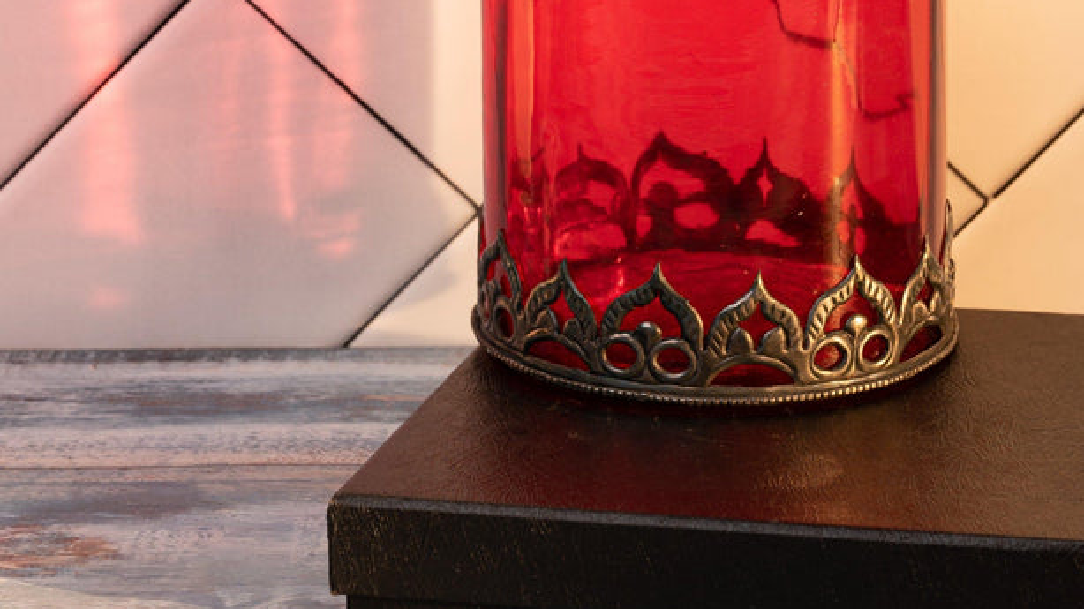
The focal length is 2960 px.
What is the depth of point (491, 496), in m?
0.67
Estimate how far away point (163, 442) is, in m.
0.78
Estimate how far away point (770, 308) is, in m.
0.70
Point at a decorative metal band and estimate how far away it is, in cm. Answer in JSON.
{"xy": [726, 341], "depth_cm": 70.4}
